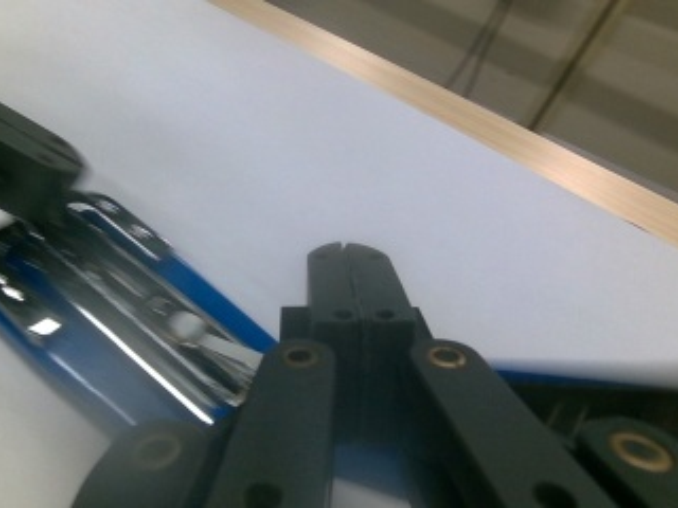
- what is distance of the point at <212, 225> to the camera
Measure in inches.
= 7.6
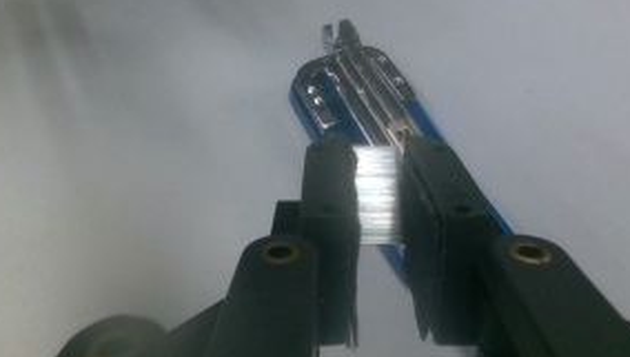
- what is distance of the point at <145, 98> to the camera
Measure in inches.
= 10.6
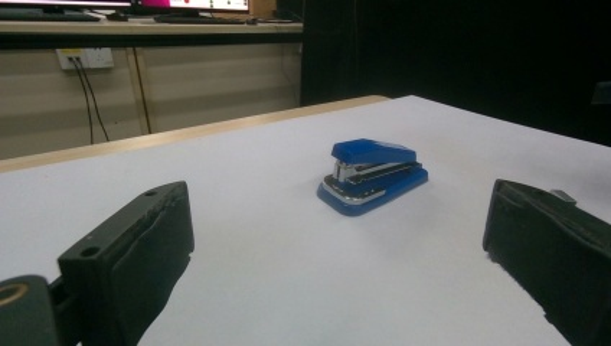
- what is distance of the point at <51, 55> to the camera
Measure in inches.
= 44.4
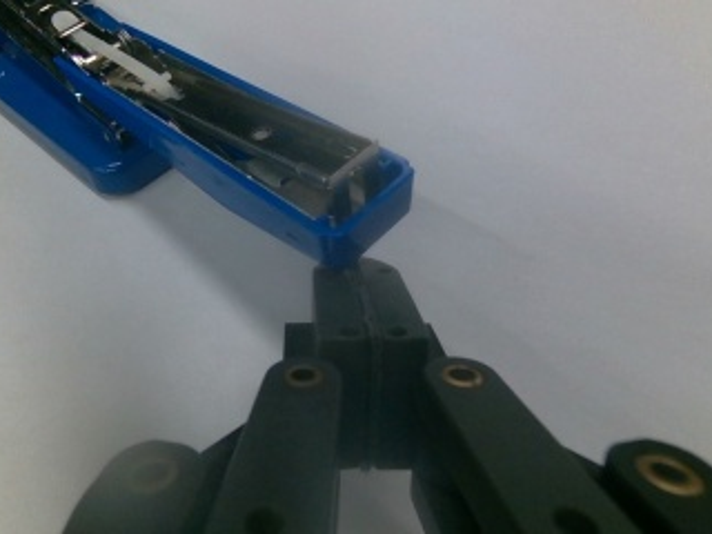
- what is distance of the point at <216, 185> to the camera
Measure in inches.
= 4.5
